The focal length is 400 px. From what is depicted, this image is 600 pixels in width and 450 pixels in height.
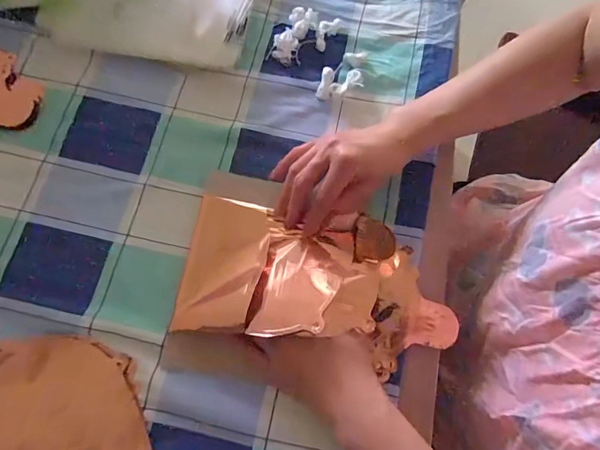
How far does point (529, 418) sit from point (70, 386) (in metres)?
0.37

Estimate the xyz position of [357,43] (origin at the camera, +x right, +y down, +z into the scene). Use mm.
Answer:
(66, -210, 458)

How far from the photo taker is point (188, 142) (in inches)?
16.55

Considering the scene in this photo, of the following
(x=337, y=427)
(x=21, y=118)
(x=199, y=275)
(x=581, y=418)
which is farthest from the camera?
(x=21, y=118)

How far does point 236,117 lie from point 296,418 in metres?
0.30

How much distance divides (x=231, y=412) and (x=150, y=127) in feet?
0.96

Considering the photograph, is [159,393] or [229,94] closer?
[159,393]

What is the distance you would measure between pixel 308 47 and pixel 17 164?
33.2cm

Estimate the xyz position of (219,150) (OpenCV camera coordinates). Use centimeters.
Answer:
(-8.5, -7.9, 41.9)

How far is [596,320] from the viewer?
0.27 meters

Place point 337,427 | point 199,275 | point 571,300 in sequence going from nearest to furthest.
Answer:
point 571,300 → point 337,427 → point 199,275

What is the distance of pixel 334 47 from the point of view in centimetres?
45.1

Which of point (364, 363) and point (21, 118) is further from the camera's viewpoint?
point (21, 118)

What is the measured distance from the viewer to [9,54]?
0.44 metres

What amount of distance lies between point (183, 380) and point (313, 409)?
0.375 ft

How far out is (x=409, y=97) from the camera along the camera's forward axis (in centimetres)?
44.2

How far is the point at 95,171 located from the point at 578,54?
0.47 m

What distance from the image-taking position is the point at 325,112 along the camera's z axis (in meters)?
0.43

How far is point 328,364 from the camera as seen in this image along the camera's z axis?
13.73 inches

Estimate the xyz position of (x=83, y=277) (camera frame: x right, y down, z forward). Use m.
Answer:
(-0.202, 0.049, 0.369)

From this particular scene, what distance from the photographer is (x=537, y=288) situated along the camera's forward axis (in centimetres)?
31.7

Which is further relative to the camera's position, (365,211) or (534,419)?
(365,211)

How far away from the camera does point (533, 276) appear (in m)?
0.32
